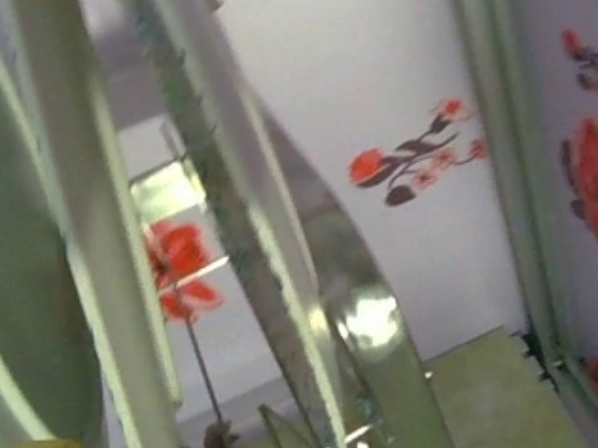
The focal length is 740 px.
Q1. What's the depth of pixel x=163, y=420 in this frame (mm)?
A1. 166 millimetres.

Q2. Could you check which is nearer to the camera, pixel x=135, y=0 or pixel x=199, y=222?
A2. Pixel x=135, y=0.

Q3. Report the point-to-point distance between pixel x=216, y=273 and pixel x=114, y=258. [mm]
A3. 438 millimetres.

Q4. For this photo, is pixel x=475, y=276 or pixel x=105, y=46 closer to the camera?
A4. Pixel x=105, y=46.

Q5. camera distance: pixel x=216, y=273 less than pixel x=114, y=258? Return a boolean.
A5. False

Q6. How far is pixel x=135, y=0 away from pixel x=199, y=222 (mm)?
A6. 414 millimetres.

